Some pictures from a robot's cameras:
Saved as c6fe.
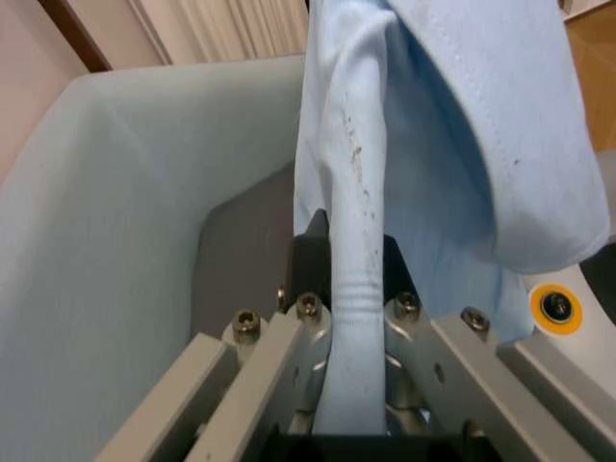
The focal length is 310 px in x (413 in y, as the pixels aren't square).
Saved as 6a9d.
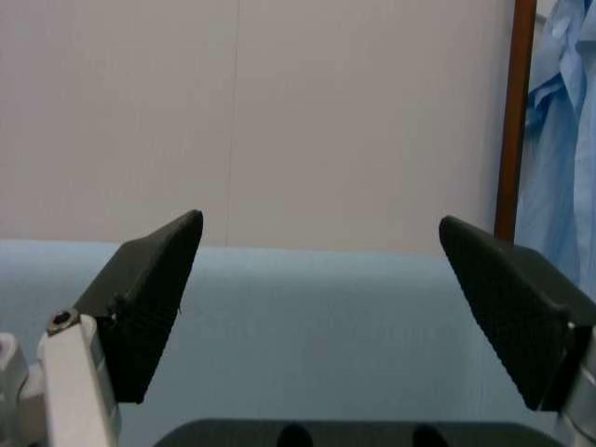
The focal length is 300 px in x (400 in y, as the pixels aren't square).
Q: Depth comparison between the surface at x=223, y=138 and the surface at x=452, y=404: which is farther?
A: The surface at x=452, y=404
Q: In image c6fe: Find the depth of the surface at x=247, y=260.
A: 77.5 cm
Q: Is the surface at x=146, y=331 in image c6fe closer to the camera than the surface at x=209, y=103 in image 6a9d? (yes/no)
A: No
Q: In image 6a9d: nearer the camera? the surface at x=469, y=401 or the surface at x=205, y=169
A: The surface at x=205, y=169
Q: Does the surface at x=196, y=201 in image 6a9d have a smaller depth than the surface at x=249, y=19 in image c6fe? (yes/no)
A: Yes
